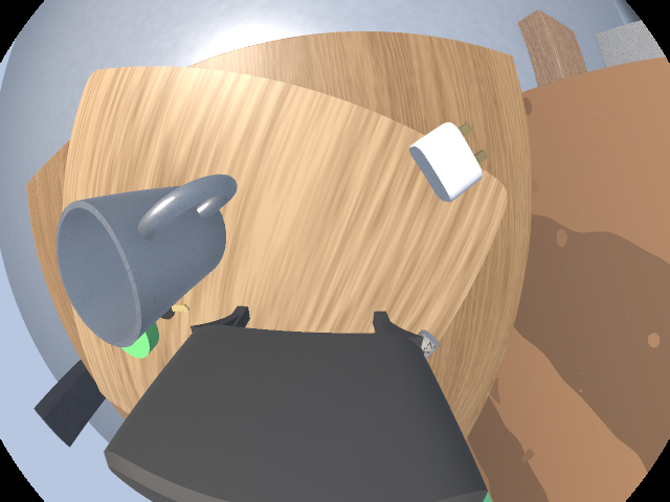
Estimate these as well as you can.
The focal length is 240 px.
Determine the distance from the charger seen at (448, 160) to the mug seen at (140, 252).
Options: 0.359 m | 0.165 m
Answer: 0.165 m
Using depth, how far is the spot at pixel (409, 127) from the spot at pixel (388, 56)?
Options: 0.018 m | 0.032 m | 0.056 m
Answer: 0.056 m
what is distance of the spot at pixel (366, 10) to the camera
Options: 0.452 m | 0.656 m
Answer: 0.656 m
The mug seen at (140, 252) or the charger seen at (448, 160): which one is nearer the camera?
Options: the charger | the mug
Answer: the mug
Which sits closer to the camera, the spot at pixel (230, 300) or the spot at pixel (409, 127), in this frame?
Options: the spot at pixel (230, 300) | the spot at pixel (409, 127)
Answer: the spot at pixel (409, 127)
For the log: distance between the spot at pixel (404, 326) and the spot at pixel (148, 346)?
Options: 0.388 m | 0.240 m | 0.628 m
Answer: 0.240 m
